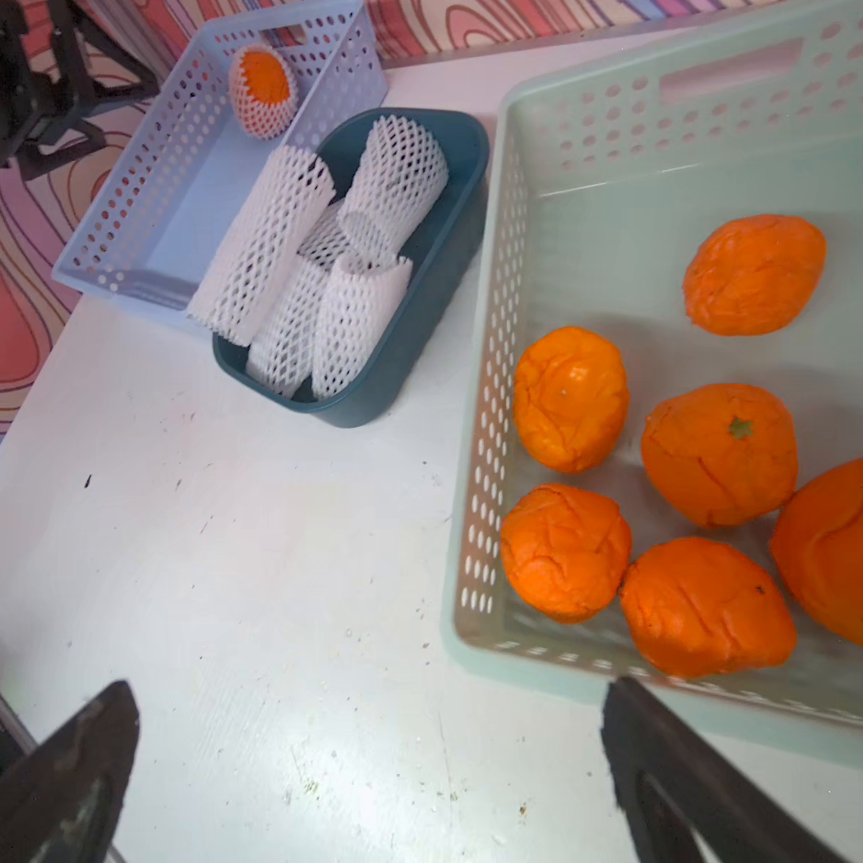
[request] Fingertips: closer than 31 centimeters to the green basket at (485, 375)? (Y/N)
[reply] Y.
